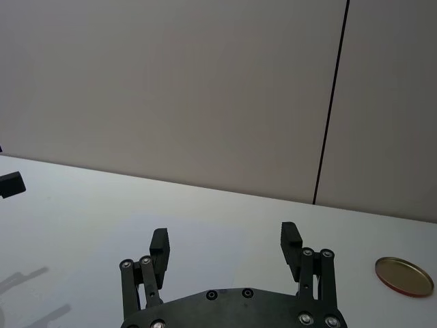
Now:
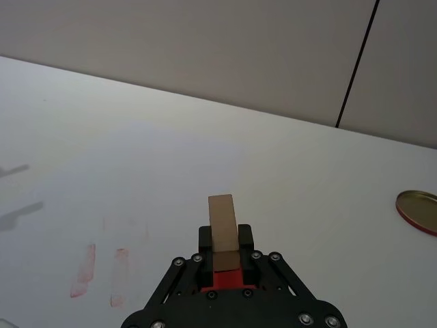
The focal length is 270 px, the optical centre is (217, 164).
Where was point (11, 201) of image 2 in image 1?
[38, 307]
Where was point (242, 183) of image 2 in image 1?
[245, 265]
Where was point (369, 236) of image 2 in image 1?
[360, 304]
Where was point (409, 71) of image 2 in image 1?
[362, 158]
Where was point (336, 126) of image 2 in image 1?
[313, 202]
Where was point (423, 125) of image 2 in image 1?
[382, 198]
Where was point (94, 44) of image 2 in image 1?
[95, 143]
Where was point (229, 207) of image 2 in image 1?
hidden
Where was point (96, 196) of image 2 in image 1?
[118, 292]
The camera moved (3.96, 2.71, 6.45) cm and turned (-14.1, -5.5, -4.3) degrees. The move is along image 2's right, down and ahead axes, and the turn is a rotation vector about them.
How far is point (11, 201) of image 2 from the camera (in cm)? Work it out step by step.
Match in image 1: (38, 307)
Lens distortion: small
Corrected for the turn = (38, 307) rotated by (14.1, 5.5, 4.3) degrees = (79, 215)
Disparity in x = 79 - 11 = 68 px
Pixels from centre = 79 - 217 = -138 px
Depth = (focal length · move right - pixels from centre · move ahead) / disparity = (270 · 3.96 - (-138) · 6.45) / 68 = (1069.2 - (-890.1)) / 68 = 1959.3 / 68 = 28.8 cm
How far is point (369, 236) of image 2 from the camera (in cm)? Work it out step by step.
Match in image 1: (360, 304)
Lens distortion: small
Corrected for the turn = (360, 304) rotated by (14.1, 5.5, 4.3) degrees = (371, 243)
Disparity in y = 243 - 236 = 7 px, too small to triangulate
Depth by eye ≈ 27.6 cm
